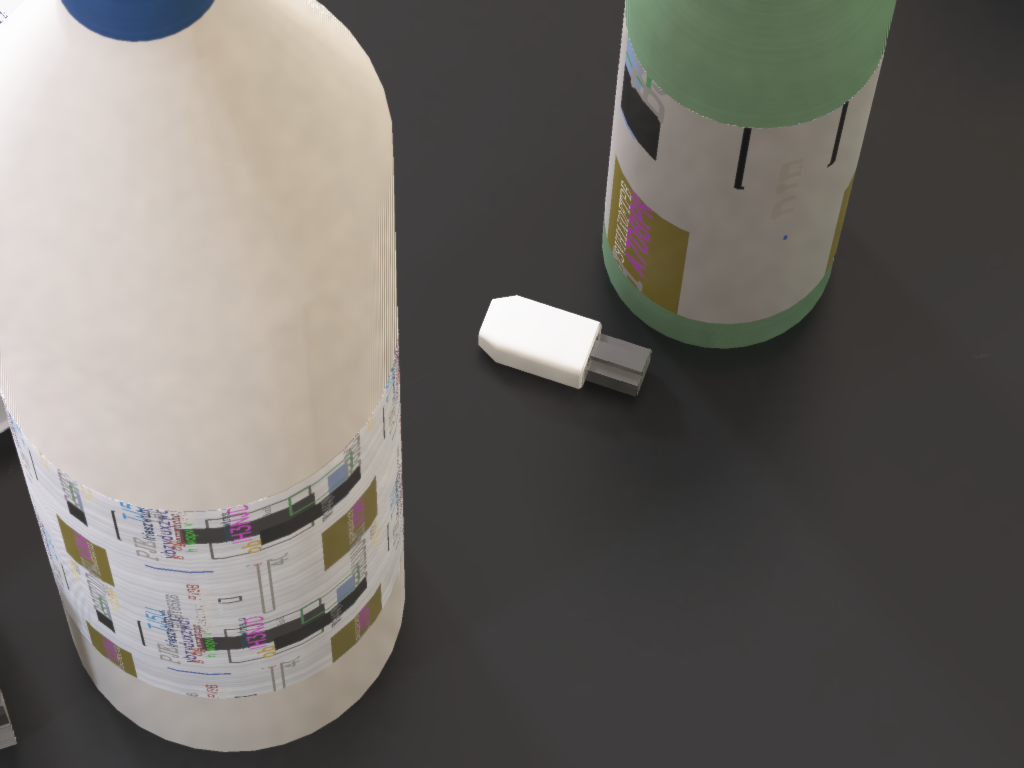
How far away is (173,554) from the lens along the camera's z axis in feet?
2.245

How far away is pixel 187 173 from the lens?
571 mm

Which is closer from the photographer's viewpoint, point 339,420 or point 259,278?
point 259,278

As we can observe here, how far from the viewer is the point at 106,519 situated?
0.676 m

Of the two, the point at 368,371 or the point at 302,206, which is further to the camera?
the point at 368,371

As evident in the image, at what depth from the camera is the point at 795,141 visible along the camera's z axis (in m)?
0.756

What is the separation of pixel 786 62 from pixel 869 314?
0.149m

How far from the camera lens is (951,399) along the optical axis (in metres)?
0.850

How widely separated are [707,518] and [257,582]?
0.556 ft

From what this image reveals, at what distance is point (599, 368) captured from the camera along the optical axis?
2.760ft

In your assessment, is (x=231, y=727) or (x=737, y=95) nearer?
(x=737, y=95)

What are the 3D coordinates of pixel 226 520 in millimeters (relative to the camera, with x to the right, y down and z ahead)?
(-61, 29, 669)

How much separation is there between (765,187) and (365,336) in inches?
6.66

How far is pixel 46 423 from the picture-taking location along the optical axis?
64.6 centimetres

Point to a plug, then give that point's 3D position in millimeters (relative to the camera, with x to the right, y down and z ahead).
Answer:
(560, 346), at (13, -10, 841)

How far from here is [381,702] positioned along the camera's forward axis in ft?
2.654

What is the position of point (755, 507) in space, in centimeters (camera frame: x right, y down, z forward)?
(6.5, 3.3, 83.5)

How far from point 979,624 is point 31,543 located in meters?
0.249
